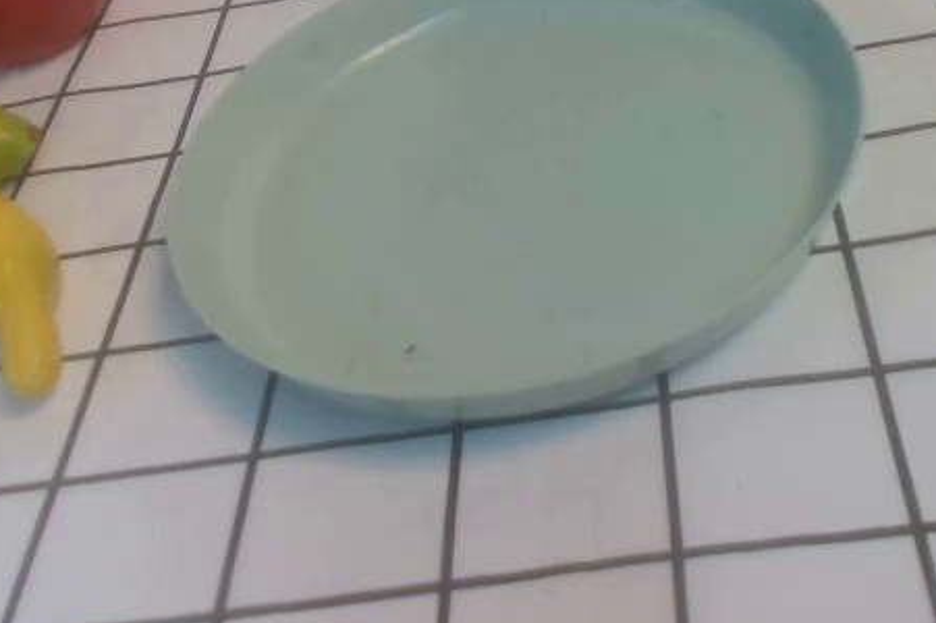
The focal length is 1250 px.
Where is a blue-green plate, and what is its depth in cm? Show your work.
Pixel: (519, 160)
Endpoints: (170, 256), (862, 99)
Apparent span = √((862 - 170)² + (256 - 99)²) = 710 px
Physical span ≈ 19.6 cm
Distance from the camera = focal length · physical span / apparent span = 1250 · 19.6 / 710 = 34.5 cm
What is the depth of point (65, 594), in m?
0.296
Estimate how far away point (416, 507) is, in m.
0.297
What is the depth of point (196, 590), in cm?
29.1
